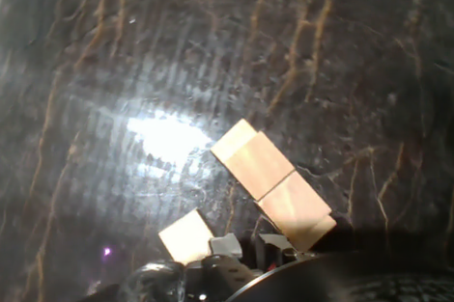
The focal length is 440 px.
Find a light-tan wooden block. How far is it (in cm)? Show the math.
Position in the image: (259, 166)
Endpoints: (242, 147), (276, 185)
Size in the image = sqrt((276 - 242)^2 + (185 - 147)^2) = 51 px
Physical size: about 3.0 cm
Depth = focal length * physical size / size in the image = 440 * 3.0 / 51 = 25.9 cm
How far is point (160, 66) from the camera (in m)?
0.325
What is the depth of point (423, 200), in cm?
30.0
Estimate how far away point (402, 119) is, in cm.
30.6
